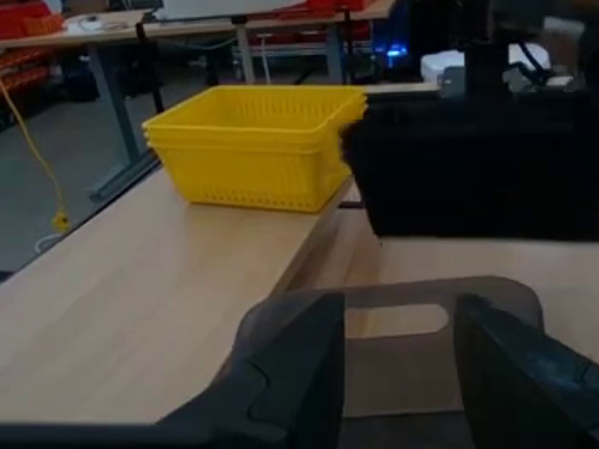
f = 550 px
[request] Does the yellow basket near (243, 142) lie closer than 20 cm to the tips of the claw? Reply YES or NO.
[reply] NO
